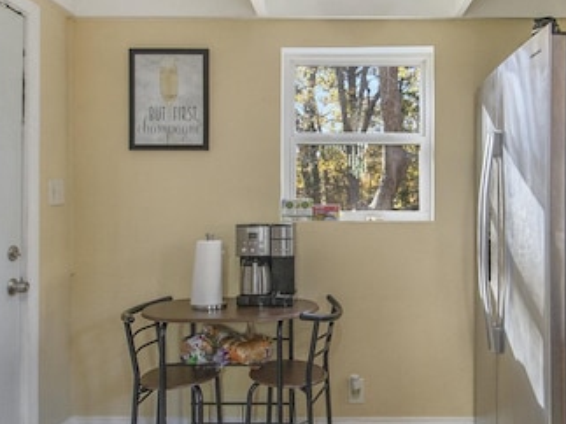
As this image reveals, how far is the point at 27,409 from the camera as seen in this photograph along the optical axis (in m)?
2.48

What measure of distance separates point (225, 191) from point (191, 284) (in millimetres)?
515

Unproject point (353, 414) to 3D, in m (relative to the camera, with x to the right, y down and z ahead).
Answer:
(0.38, 1.07, 2.64)

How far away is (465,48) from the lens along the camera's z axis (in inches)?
101

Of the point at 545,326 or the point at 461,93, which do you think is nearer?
the point at 545,326

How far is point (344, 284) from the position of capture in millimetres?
2653

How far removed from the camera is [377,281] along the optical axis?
263 cm

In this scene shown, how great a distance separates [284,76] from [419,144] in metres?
0.81

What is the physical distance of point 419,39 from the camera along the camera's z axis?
2.60 m

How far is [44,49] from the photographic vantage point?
260 centimetres

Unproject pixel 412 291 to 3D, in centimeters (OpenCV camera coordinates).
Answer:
(69, 42, 260)

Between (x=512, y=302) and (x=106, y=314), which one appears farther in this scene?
(x=106, y=314)

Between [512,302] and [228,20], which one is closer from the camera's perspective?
[512,302]

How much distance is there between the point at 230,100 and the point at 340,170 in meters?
0.69

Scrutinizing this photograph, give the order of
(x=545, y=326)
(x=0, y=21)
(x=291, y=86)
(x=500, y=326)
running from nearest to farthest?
1. (x=545, y=326)
2. (x=500, y=326)
3. (x=0, y=21)
4. (x=291, y=86)

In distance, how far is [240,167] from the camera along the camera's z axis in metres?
2.73

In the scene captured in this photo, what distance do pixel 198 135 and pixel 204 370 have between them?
1.19m

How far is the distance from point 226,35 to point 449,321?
6.24 feet

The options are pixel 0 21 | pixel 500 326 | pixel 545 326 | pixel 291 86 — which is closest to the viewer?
pixel 545 326

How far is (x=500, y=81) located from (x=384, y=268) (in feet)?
3.61

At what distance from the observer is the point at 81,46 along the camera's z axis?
2.83m

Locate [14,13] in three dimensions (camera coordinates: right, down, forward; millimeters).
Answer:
(-1165, -880, 2427)

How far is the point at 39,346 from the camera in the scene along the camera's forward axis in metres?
2.54
